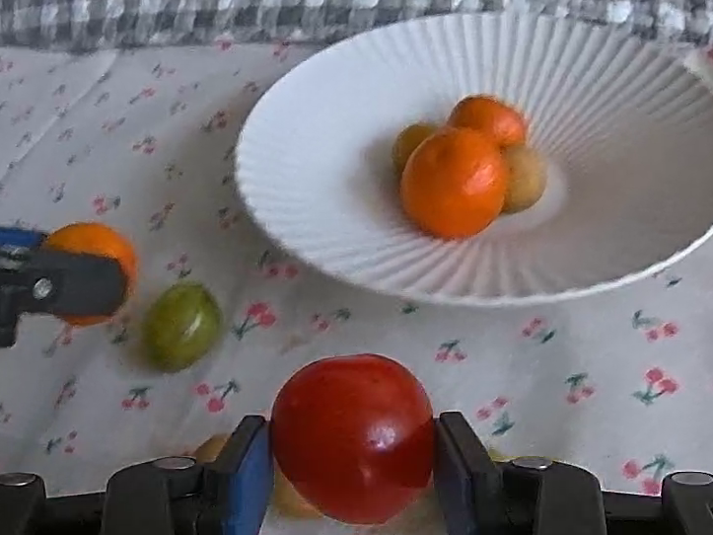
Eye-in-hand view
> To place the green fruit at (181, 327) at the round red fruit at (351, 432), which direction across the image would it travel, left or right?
right
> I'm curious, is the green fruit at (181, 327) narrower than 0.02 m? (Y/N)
N
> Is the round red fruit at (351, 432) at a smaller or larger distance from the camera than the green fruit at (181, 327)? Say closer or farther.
closer
